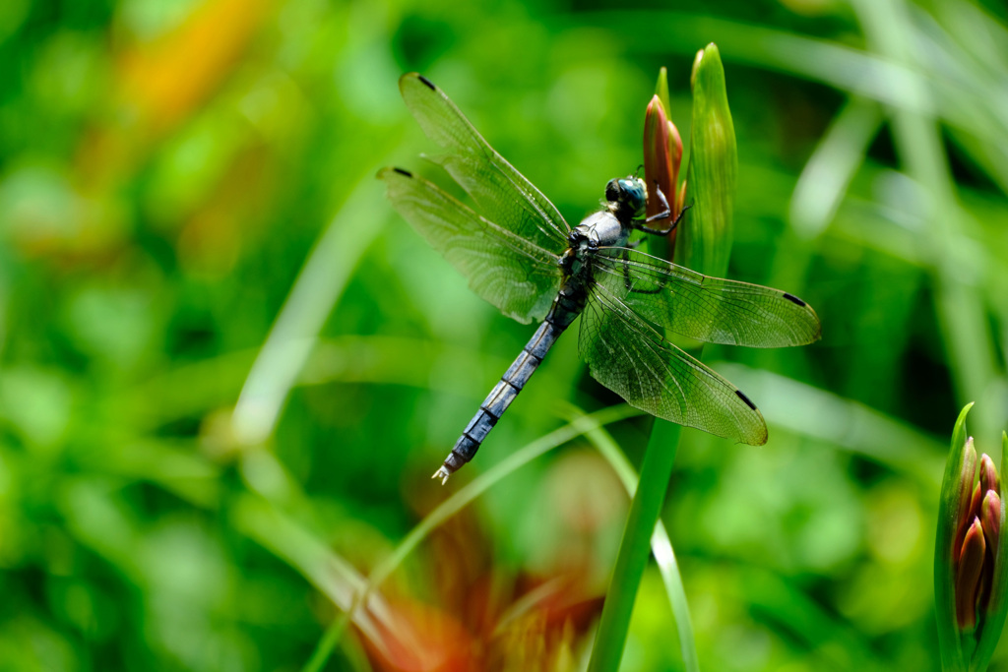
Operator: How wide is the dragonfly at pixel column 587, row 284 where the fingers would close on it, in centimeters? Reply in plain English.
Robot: The dragonfly at pixel column 587, row 284 is roughly 6.7 centimeters across.
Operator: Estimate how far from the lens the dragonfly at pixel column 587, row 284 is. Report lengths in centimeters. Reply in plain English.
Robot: Looking through the camera, the dragonfly at pixel column 587, row 284 is about 15.5 centimeters away.
